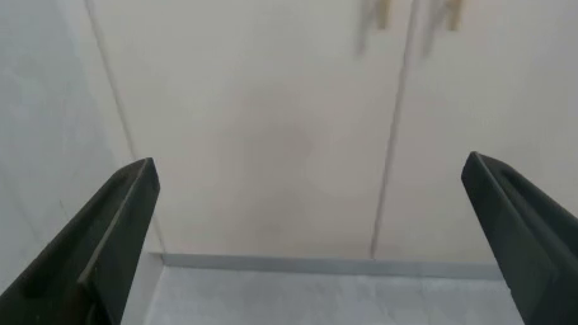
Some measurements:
The distance from the camera to the spot at column 206, row 179 minus the distance to the spot at column 29, row 29 comes out to 0.200 meters.
The scene depth at the spot at column 36, row 118 is 0.475 meters.
Measured from the camera, the spot at column 226, row 133 is 0.610 meters away.
